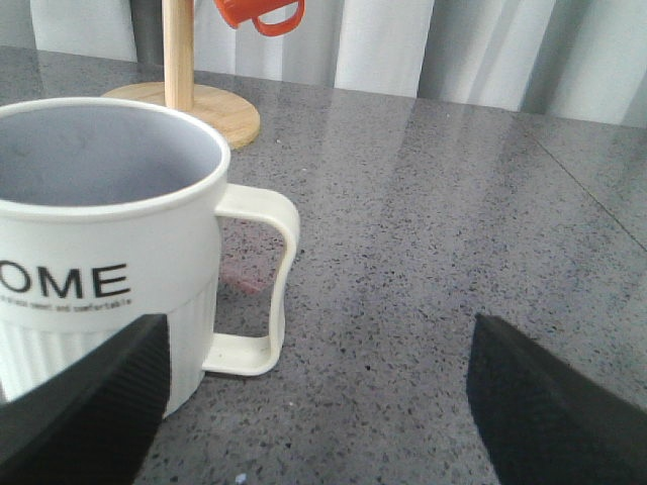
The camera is 16.7 cm above the counter.
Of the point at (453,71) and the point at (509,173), the point at (453,71) is higher.
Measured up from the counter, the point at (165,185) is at 6.6 cm.
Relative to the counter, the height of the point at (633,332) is 0.0 cm.
